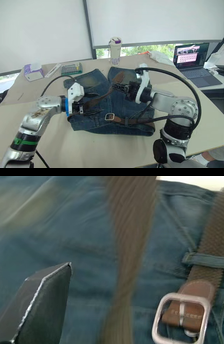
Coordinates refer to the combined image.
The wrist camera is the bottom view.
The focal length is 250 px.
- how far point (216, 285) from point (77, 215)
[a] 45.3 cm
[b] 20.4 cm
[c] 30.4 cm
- b
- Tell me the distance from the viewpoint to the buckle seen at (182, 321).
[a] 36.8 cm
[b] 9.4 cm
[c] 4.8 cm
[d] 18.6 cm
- d
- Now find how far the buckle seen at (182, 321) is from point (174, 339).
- 1.4 cm
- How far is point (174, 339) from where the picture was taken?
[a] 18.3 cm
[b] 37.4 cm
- a
